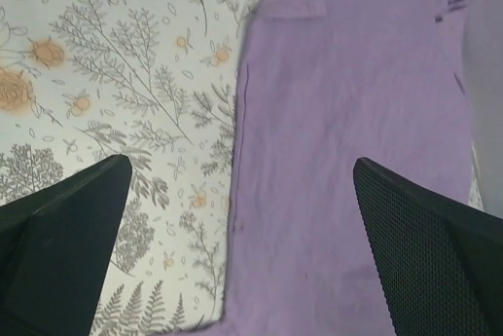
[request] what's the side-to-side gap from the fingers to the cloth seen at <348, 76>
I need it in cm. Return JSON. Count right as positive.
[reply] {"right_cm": 12.4}
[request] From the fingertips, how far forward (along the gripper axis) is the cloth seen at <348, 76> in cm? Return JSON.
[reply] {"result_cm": 24.2}
